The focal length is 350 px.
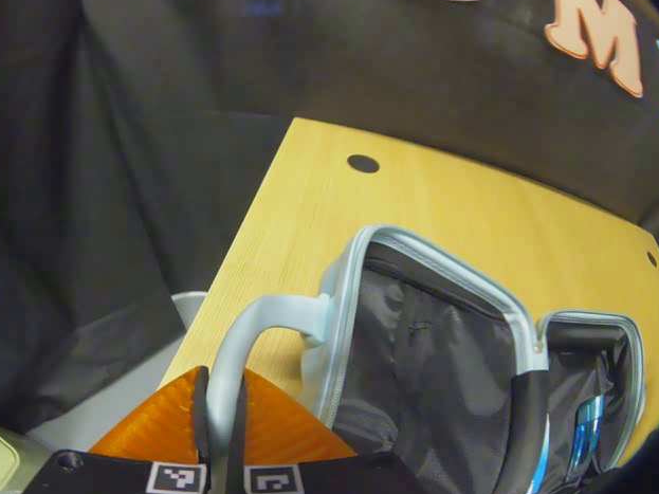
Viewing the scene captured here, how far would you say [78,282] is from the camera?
0.546 m

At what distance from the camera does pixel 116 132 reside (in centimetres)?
51.2

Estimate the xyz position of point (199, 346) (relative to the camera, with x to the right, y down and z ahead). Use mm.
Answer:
(-107, 99, 264)

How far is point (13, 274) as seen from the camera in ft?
1.213

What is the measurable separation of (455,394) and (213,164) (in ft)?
2.077

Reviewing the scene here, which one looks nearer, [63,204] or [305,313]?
[305,313]

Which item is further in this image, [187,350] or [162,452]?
[187,350]

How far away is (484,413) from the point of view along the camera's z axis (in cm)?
23.8

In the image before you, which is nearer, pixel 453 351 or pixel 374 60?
pixel 453 351

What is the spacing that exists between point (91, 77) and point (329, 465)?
646 mm

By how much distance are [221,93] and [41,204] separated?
394 mm

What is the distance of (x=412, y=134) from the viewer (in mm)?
603

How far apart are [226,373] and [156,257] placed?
731 millimetres

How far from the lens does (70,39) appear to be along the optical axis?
1.039ft

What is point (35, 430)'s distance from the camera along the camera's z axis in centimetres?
50.8

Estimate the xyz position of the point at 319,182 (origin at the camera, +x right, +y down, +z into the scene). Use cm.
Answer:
(-1.1, -10.3, 47.3)

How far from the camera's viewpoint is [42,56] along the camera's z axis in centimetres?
28.4
